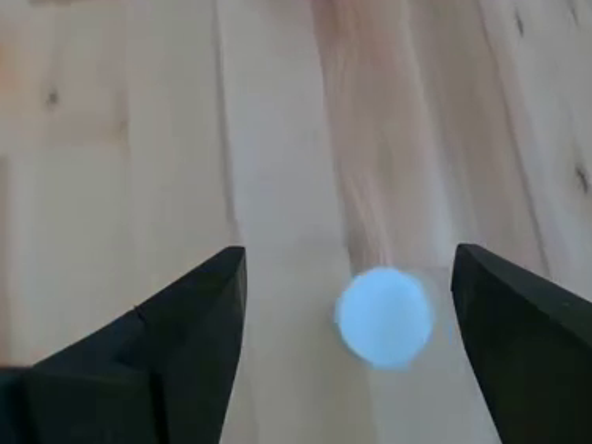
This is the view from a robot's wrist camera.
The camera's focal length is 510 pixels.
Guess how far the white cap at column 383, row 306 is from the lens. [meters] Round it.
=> Looking through the camera, the white cap at column 383, row 306 is about 0.14 meters away.
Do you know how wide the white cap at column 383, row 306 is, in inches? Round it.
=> The breadth of the white cap at column 383, row 306 is about 1 inch.
